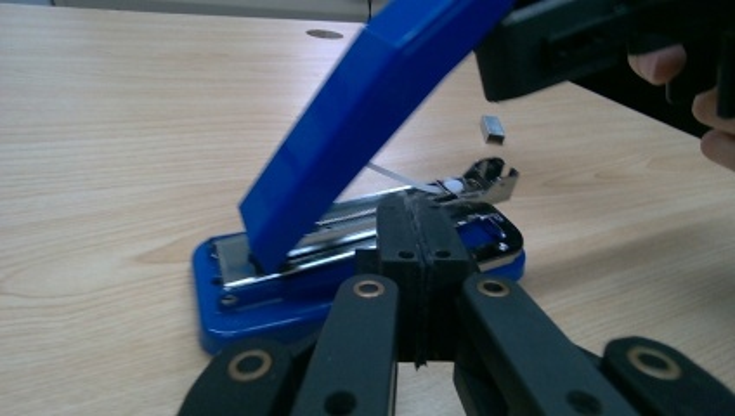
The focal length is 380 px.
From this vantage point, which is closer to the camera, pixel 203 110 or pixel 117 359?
pixel 117 359

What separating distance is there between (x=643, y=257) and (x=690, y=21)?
120mm

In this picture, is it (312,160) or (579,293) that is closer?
(312,160)

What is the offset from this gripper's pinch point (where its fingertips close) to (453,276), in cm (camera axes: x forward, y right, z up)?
(-4.1, 0.7, -0.6)

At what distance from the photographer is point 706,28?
0.112 metres

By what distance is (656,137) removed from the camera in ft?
1.084

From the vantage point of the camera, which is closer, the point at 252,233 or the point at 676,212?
the point at 252,233

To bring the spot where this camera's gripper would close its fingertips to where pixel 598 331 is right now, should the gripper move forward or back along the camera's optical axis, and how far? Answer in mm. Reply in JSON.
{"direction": "forward", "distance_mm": 32}

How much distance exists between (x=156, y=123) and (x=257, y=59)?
6.54 inches

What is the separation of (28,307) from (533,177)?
0.255 m

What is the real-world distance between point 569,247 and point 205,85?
0.284 metres

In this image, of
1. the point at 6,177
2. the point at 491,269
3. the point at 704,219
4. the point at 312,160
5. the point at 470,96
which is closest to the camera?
the point at 312,160

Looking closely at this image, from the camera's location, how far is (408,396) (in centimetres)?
11.5

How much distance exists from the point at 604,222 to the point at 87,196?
26.5 cm

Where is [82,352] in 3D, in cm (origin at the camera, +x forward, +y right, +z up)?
(11.4, -8.7, -4.4)

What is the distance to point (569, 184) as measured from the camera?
24.1 centimetres

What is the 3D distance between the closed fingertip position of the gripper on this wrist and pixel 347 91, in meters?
0.044

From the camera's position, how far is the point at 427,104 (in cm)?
32.7

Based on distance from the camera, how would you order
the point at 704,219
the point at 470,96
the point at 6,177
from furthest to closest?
the point at 470,96, the point at 704,219, the point at 6,177

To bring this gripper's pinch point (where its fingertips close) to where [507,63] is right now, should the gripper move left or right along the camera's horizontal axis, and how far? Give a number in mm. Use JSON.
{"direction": "right", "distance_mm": 32}

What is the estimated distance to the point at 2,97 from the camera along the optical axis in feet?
0.793

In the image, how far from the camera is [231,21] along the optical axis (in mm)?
489

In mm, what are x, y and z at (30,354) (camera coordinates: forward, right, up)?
(112, -101, -44)

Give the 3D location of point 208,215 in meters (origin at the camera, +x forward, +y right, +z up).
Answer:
(0.173, -0.073, -0.003)

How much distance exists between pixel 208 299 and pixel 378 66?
88 millimetres

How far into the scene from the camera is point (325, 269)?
0.127 meters

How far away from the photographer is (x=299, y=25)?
522 mm
